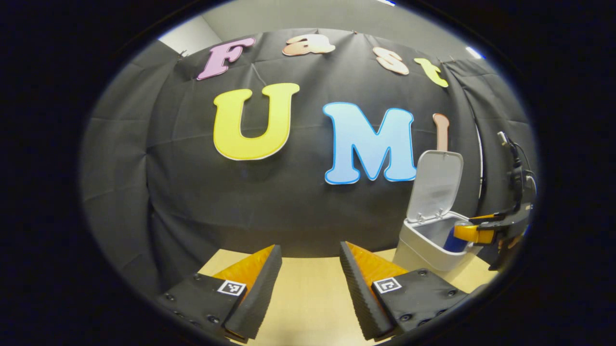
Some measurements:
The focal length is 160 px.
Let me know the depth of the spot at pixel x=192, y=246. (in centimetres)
54.5
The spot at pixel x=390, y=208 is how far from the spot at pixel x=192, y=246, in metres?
0.973
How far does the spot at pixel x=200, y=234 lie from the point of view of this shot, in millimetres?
537
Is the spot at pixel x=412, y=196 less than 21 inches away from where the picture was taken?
Yes
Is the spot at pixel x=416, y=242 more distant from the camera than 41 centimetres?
No
